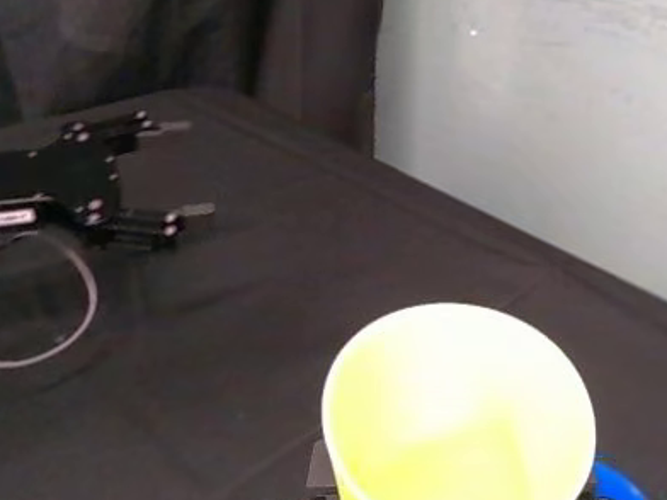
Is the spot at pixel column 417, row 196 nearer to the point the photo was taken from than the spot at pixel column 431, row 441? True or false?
False
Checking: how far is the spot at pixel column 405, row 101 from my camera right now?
40.7 inches
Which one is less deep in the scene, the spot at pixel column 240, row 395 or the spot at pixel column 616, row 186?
The spot at pixel column 240, row 395
